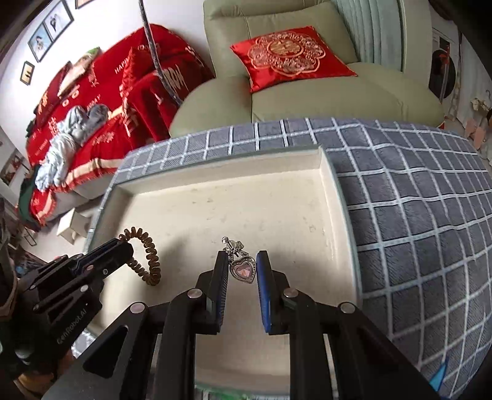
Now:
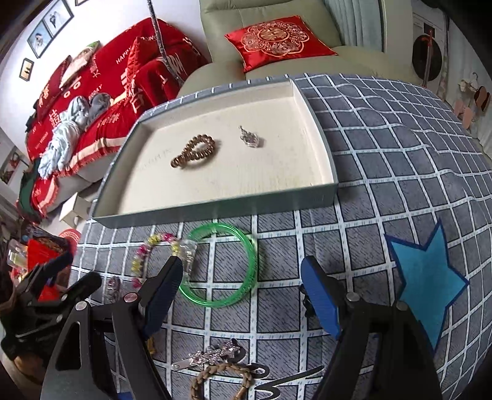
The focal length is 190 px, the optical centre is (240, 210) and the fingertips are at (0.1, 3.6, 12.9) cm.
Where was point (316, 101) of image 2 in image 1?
[351, 180]
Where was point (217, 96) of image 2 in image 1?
[211, 164]
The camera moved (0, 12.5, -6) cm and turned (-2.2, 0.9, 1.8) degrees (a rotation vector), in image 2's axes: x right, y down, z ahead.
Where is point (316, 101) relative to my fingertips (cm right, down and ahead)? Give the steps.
Same point in image 1: (351, 180)
Lens distortion: too large to triangulate
Depth ≈ 24.0 cm
Right of the camera ≈ 11.7 cm
Down from the camera ≈ -16.8 cm
From the fingertips = (right, down, depth) - fingertips = (11.7, -16.8, 24.0) - (0.1, 3.6, 12.9) = (11.6, -20.4, 11.1) cm
Between the fingers? no
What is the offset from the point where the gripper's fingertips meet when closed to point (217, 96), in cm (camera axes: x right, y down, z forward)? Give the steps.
Same point in image 1: (211, 164)
Lens distortion: too large to triangulate
Depth ≈ 26.5 cm
Right of the camera ≈ -3.8 cm
Down from the camera ≈ -18.4 cm
From the fingertips = (right, down, depth) - fingertips = (-3.8, -18.4, 26.5) - (0.1, 3.6, 12.9) = (-3.9, -22.0, 13.6) cm
Between the fingers? no
